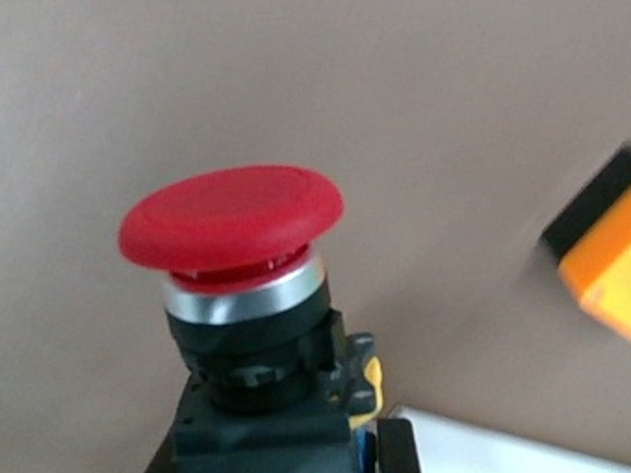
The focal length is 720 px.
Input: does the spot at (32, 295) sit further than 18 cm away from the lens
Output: Yep.
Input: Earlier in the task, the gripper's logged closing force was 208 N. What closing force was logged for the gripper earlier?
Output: 208 N
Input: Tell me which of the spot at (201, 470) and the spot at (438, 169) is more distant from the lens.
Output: The spot at (438, 169).
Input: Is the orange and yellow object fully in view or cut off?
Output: Cut off by the right edge
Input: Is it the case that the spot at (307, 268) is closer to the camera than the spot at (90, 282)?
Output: Yep.
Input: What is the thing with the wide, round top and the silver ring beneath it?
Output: It is a red mushroom-style push button, like an emergency stop, mounted on a black base.
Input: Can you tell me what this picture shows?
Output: A red mushroom-head push button on a black base stands in front of a plain greyish-brown surface, with part of an orange, yellow and black object at the right edge.
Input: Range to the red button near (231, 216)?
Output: About 12.3 cm.
